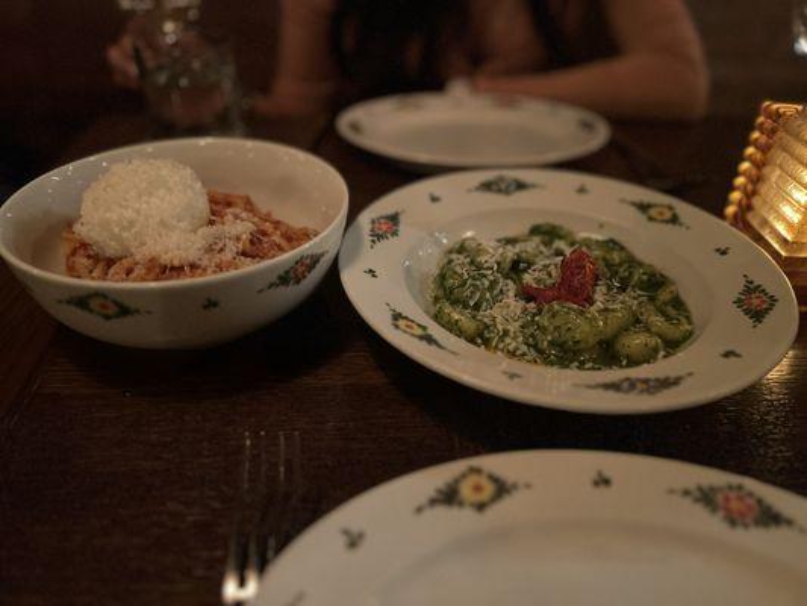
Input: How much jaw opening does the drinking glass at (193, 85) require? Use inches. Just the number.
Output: 3.5
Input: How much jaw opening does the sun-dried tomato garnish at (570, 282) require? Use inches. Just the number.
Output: 1.2
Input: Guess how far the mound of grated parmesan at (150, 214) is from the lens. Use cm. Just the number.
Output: 46.5
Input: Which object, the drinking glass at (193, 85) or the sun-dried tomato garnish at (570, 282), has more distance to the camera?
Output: drinking glass
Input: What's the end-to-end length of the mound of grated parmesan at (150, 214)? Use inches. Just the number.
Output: 3.8
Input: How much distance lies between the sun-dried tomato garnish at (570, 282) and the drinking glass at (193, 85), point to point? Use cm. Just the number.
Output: 42.9
